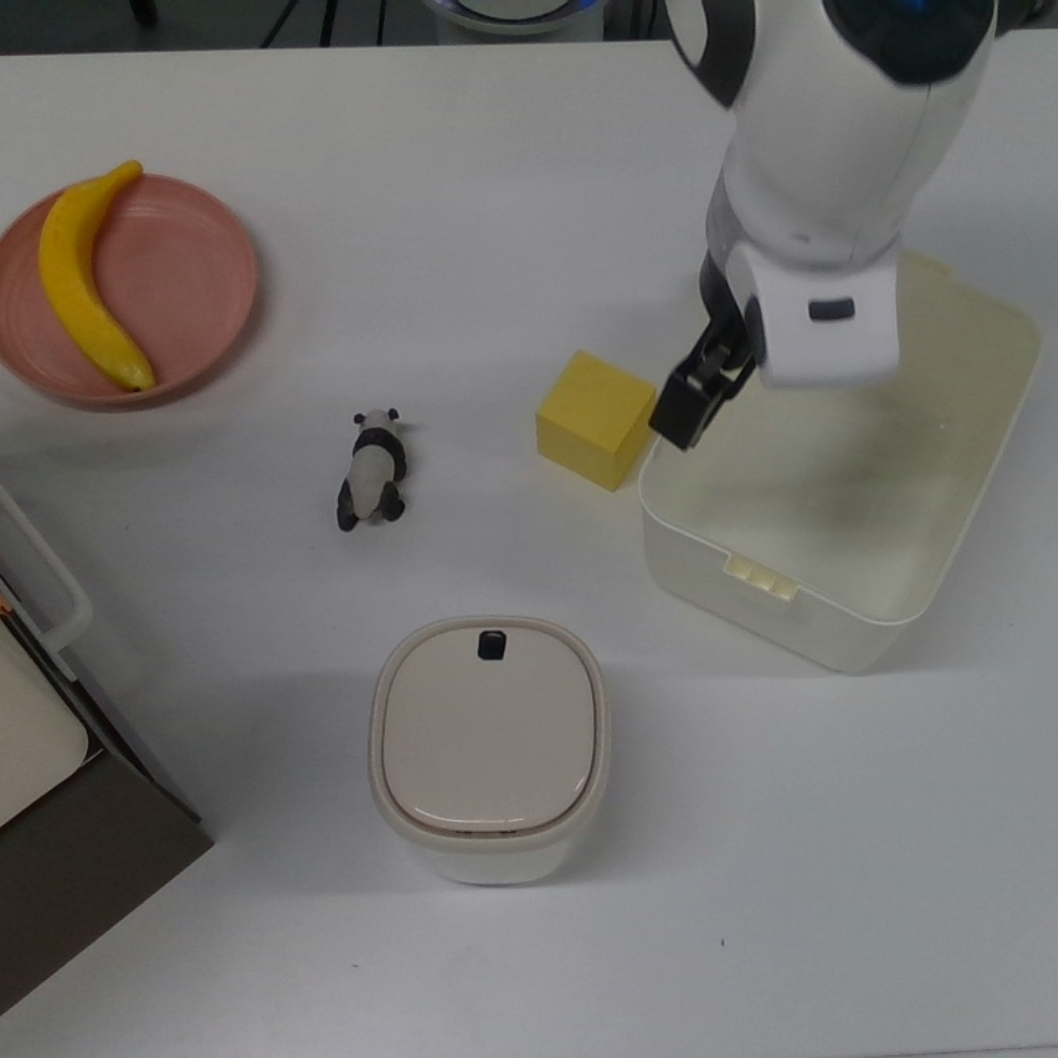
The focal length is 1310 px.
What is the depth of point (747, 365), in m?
0.716
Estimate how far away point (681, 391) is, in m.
0.693
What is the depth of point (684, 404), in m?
0.706
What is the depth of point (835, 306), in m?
0.595
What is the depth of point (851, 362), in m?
0.596
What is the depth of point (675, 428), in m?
0.729
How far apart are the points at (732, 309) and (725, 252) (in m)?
0.049
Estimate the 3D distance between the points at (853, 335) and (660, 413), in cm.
15.1
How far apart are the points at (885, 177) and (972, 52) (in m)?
0.058
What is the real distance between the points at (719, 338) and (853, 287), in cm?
10.8
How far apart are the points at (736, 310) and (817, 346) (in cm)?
7.5
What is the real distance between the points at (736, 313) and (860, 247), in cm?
9.5
